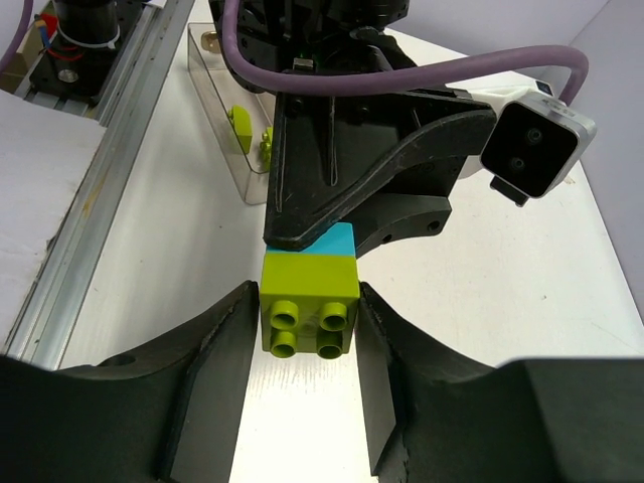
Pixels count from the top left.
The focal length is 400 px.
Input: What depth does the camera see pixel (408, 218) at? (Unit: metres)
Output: 0.208 m
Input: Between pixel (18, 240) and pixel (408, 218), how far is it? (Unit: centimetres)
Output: 34.9 cm
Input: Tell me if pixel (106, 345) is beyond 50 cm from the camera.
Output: no
